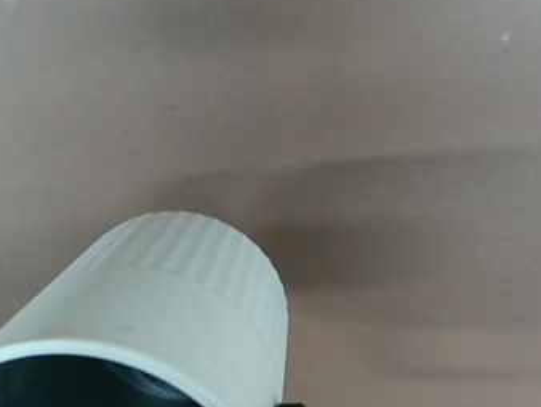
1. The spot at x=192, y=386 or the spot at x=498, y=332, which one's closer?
The spot at x=192, y=386
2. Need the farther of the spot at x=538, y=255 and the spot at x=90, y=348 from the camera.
The spot at x=538, y=255
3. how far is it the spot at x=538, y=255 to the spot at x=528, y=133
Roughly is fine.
53 millimeters
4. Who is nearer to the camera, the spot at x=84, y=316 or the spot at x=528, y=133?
The spot at x=84, y=316
